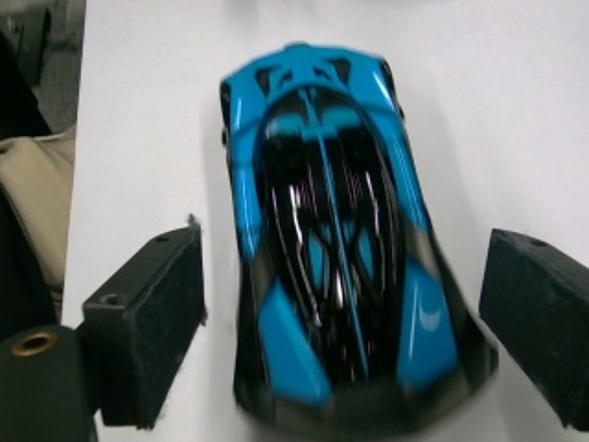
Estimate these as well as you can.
**Question:** Give me the depth of the blue toy car located at x=332, y=249.
a: 116 mm b: 242 mm
**Answer:** a

**Question:** How far do you reckon the blue toy car located at x=332, y=249 is from point x=424, y=280?
a: 27 mm b: 138 mm c: 80 mm d: 47 mm
**Answer:** a

**Question:** Guess how far point x=85, y=135 is from the lens.
a: 99 mm b: 178 mm c: 317 mm
**Answer:** b

**Question:** Distance between point x=144, y=221 and point x=92, y=131 please
a: 175 mm b: 97 mm c: 54 mm d: 317 mm
**Answer:** c

**Question:** Estimate the camera's range to point x=144, y=221.
a: 328 mm b: 1412 mm c: 681 mm d: 158 mm
**Answer:** d

